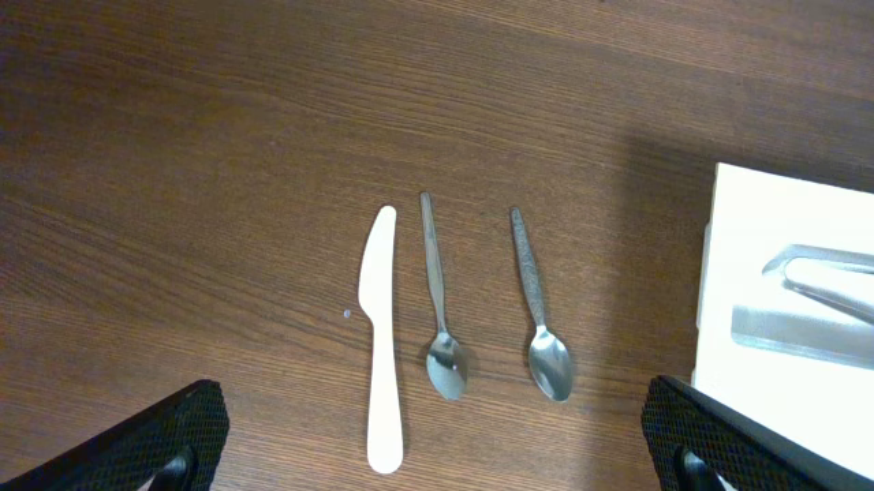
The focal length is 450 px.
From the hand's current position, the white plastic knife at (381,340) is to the left.
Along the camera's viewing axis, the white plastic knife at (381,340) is 29.6cm out.
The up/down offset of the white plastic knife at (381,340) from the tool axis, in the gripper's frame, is 11.4cm down.
